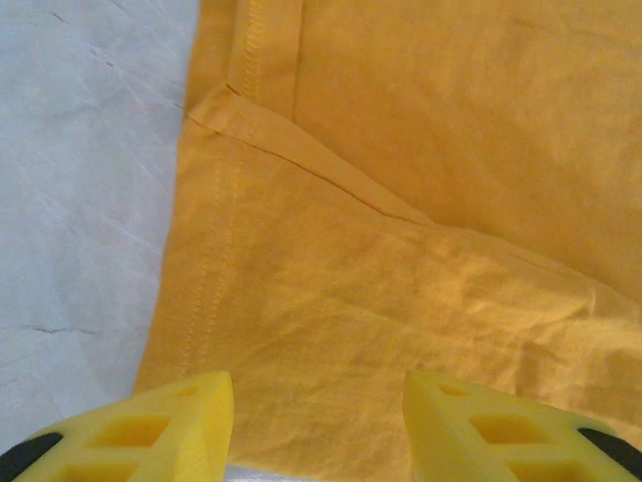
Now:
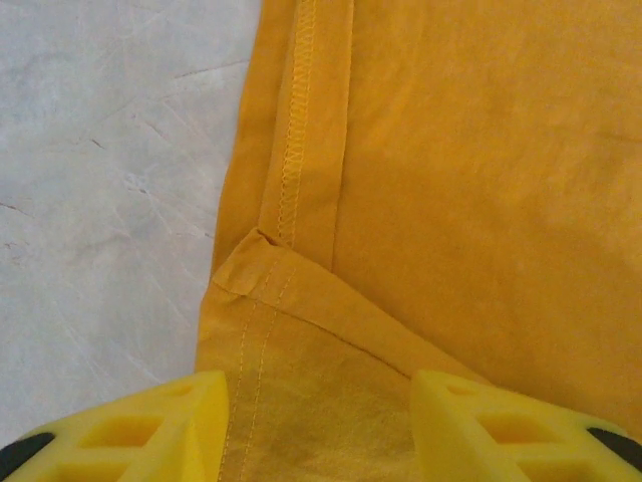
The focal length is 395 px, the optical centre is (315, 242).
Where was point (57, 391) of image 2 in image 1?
[32, 253]
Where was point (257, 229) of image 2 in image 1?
[226, 83]
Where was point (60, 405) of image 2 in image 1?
[36, 265]
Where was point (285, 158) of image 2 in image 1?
[247, 28]
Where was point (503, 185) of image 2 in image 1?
[435, 61]
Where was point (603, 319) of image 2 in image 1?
[516, 170]
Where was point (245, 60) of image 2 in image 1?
out of view
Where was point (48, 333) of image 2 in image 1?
[19, 199]
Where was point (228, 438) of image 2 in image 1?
[208, 261]
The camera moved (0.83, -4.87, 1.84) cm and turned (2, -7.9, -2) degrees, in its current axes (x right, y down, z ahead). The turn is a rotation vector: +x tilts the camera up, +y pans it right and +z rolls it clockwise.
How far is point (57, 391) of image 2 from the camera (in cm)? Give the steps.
Same point in image 1: (32, 253)
Lens distortion: small
Without the rotation = (32, 253) rotated by (-2, 7.9, 2) degrees = (107, 257)
Disparity in y = 257 - 391 = -134 px
Pixels from centre = 257 - 242 = 15 px
Depth = (focal length * move down - pixels from centre * move ahead) / disparity = (395 * (-4.87) - 15 * 1.84) / (-134) = (-1923.65 - 27.6) / (-134) = -1951.25 / (-134) = 14.6 cm
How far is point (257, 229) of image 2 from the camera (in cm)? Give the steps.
Same point in image 1: (226, 83)
Lens distortion: small
Without the rotation = (226, 83) rotated by (-2, 7.9, 2) degrees = (288, 100)
Disparity in y = 100 - 229 = -129 px
Pixels from centre = 100 - 242 = -142 px
Depth = (focal length * move down - pixels from centre * move ahead) / disparity = (395 * (-4.87) - (-142) * 1.84) / (-129) = (-1923.65 - (-261.28)) / (-129) = -1662.37 / (-129) = 12.9 cm
